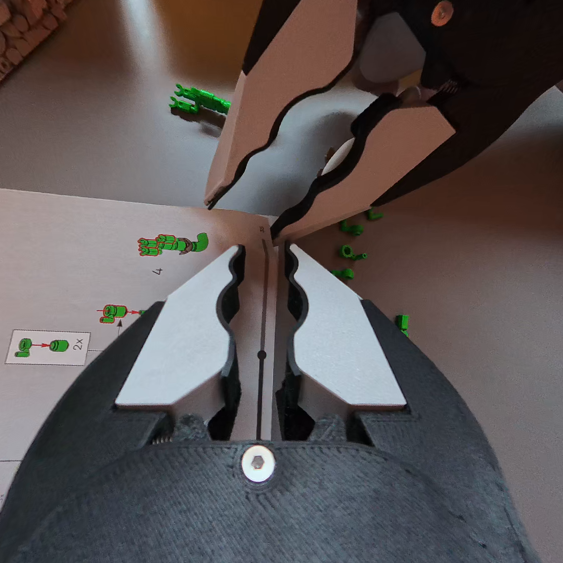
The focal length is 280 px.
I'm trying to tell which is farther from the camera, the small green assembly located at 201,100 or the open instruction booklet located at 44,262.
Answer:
The small green assembly.
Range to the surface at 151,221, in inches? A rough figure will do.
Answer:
6 in.
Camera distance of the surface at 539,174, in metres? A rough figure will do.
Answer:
0.21 m.
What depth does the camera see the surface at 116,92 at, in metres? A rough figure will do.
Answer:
0.16 m.
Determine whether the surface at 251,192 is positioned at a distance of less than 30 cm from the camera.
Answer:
Yes.
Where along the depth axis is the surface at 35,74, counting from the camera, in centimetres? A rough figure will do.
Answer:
16 cm.
